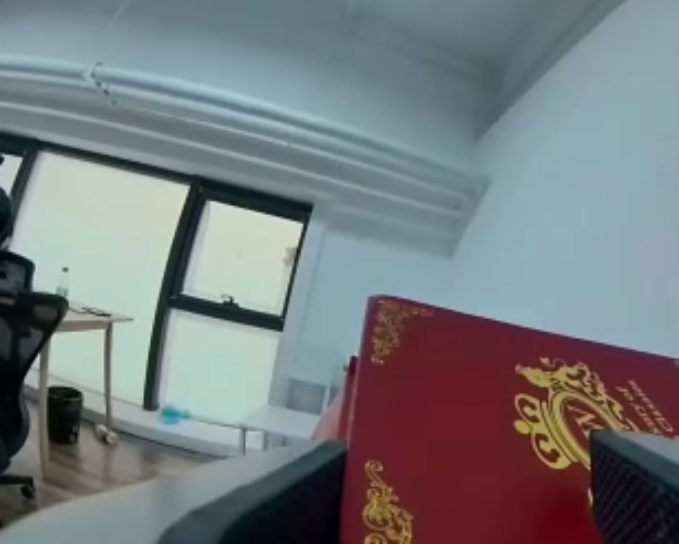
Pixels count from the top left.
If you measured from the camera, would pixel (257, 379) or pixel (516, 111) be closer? Comparing how far pixel (257, 379) and pixel (516, 111) are from the camera, the nearer is pixel (516, 111).
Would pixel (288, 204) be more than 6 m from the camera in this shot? Nope.
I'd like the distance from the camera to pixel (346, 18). Pixel (346, 18) sits 2.31 m from the camera.
